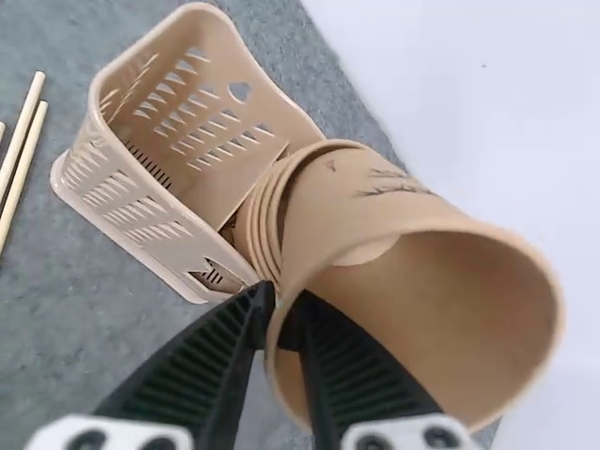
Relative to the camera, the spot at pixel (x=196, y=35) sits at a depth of 19.0 centimetres.
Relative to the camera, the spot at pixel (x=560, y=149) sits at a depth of 38.4 centimetres.
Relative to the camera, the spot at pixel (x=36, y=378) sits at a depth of 26.1 centimetres.
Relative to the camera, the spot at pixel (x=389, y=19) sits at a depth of 38.6 centimetres.
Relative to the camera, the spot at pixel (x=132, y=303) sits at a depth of 30.0 centimetres.
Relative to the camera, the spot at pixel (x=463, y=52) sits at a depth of 37.1 centimetres.
